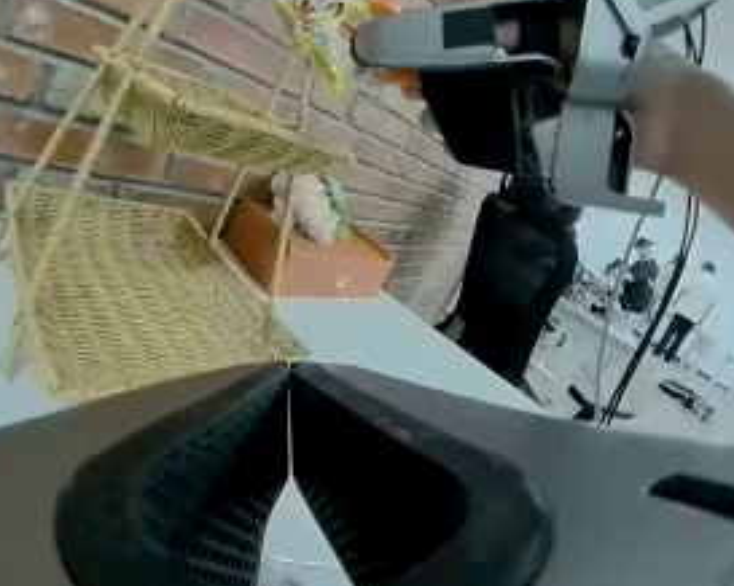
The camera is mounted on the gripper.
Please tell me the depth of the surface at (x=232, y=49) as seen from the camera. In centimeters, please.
41.2
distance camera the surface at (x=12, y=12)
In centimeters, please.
20.8
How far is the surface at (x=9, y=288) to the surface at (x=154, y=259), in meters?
0.158
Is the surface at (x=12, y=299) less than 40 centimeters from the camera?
yes
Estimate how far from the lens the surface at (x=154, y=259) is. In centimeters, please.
40.4
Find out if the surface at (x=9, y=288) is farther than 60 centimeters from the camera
no
